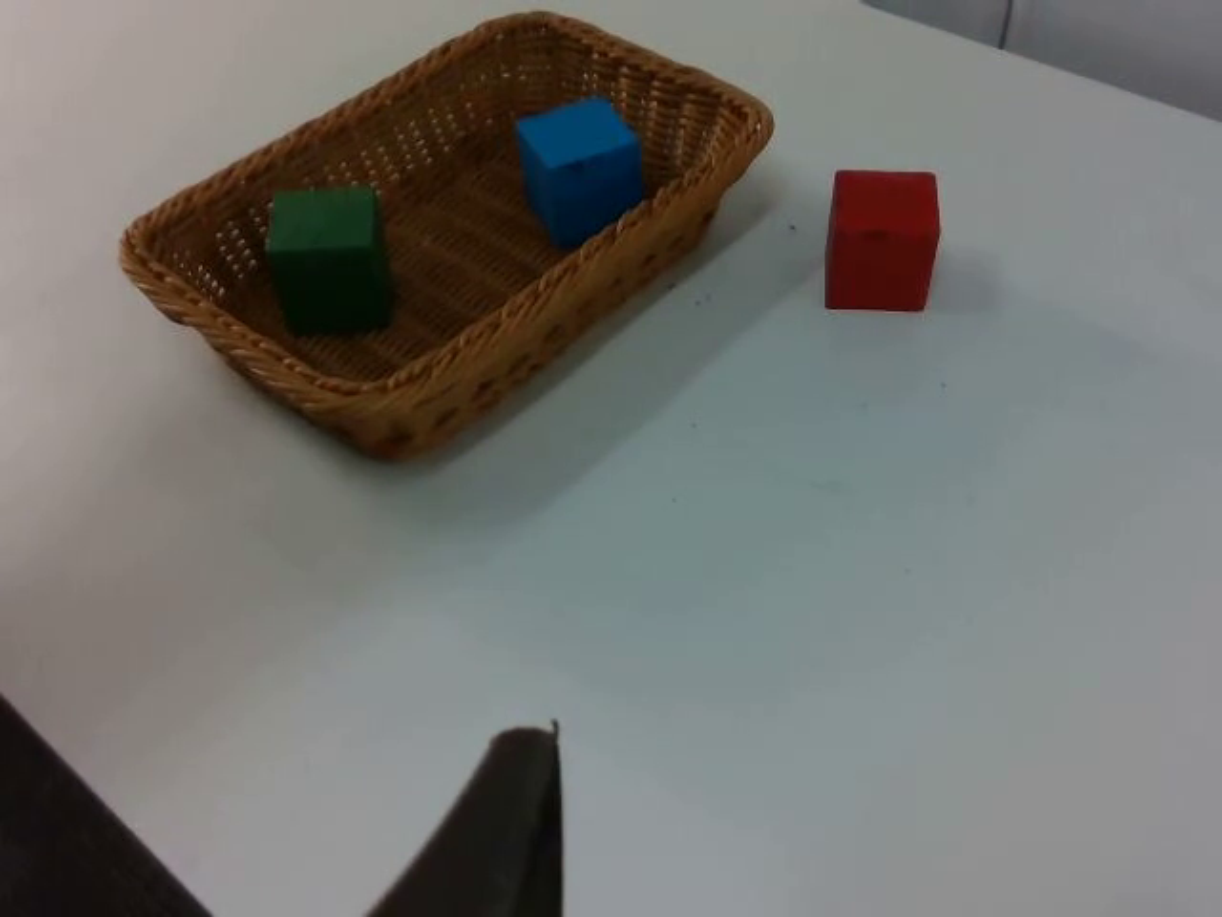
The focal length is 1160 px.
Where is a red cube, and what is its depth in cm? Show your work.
Location: (883, 237)
Opposite edges: (880, 309), (886, 172)
Span in the image = √((886 − 880)² + (309 − 172)²) = 137 px
True span ≈ 6.7 cm
Distance from the camera = focal length × true span / span in the image = 1160 × 6.7 / 137 = 56.7 cm
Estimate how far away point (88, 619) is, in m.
0.483
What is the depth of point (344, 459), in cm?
53.5
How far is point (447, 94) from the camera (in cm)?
65.1
